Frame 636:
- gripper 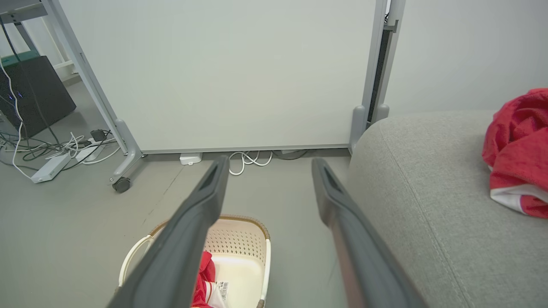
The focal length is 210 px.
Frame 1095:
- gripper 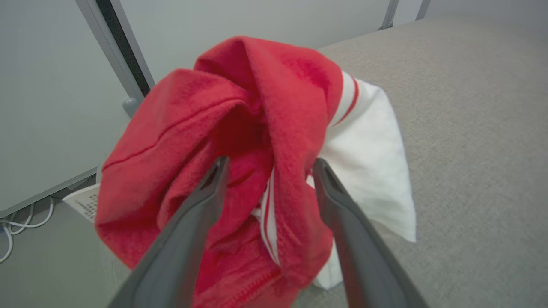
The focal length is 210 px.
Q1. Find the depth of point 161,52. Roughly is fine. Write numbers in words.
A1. twenty-one inches

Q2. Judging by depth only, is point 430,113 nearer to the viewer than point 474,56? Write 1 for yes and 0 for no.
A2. 1

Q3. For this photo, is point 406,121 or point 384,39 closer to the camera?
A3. point 406,121

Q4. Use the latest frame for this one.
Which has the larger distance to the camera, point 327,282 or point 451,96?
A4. point 451,96

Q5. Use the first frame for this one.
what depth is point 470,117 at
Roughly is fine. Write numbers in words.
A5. sixteen inches

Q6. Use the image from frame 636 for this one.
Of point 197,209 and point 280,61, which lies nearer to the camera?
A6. point 197,209

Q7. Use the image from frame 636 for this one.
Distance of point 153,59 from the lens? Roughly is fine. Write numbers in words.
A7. twenty-seven inches

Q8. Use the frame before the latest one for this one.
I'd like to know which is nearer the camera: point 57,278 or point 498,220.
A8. point 498,220

